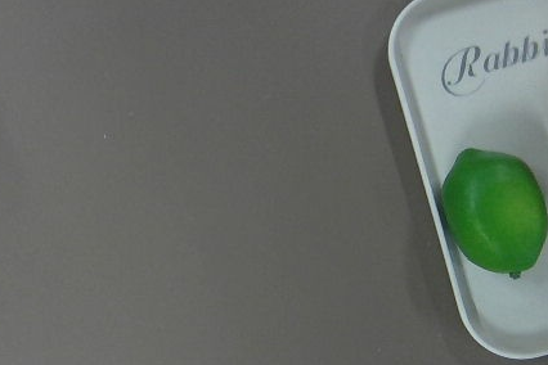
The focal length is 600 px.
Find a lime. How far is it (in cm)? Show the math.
Position in the image: (494, 211)
Edge pixels: (479, 266), (510, 154)
Apparent size = √((510 - 479)² + (266 - 154)²) = 116 px
Real size ≈ 6.1 cm
Distance = focal length × real size / apparent size = 600 × 6.1 / 116 = 31.6 cm
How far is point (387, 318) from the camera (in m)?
0.36
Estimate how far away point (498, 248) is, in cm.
31.0
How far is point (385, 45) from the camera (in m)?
0.36
